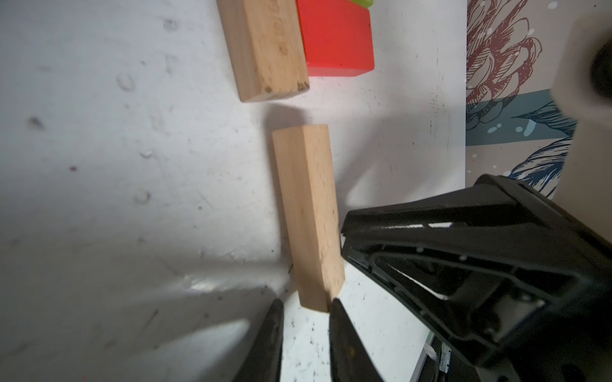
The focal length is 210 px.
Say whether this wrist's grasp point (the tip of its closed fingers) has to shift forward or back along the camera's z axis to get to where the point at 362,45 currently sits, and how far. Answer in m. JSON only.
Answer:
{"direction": "forward", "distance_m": 0.019}

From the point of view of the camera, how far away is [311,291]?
3.89 inches

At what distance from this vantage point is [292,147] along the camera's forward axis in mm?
85

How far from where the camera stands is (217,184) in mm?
75

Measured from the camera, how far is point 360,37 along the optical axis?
0.112 metres

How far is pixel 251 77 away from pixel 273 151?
1.12 inches

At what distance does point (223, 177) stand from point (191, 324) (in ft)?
0.156

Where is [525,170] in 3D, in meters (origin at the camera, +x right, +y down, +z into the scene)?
(0.442, -0.031, 0.429)

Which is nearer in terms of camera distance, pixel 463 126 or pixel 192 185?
pixel 192 185

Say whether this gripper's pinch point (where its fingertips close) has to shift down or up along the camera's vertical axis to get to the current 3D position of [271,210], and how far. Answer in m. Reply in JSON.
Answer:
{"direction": "up", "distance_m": 0.041}

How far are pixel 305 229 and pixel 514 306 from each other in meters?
0.086

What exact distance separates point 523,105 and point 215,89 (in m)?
0.580

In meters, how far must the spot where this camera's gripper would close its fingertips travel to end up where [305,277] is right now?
0.012

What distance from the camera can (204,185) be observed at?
0.071 metres

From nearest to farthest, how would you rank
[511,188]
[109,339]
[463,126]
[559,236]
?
1. [109,339]
2. [559,236]
3. [511,188]
4. [463,126]

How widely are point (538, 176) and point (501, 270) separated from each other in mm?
509

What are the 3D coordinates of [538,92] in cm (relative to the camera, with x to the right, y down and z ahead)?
(43.3, -16.4, 39.6)

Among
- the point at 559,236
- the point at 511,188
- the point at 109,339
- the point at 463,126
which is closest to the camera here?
the point at 109,339

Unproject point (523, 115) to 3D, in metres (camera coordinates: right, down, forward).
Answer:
(0.426, -0.130, 0.416)

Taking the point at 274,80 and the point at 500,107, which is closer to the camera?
the point at 274,80

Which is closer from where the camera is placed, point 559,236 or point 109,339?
point 109,339

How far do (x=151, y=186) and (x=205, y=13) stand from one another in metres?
0.055

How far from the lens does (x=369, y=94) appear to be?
148 millimetres

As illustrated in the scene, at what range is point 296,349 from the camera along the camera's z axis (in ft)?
0.358

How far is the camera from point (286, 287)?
4.01 inches

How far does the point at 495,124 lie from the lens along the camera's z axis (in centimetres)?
45.1

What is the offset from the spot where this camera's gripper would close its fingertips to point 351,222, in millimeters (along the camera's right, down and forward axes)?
(25, -32, 20)
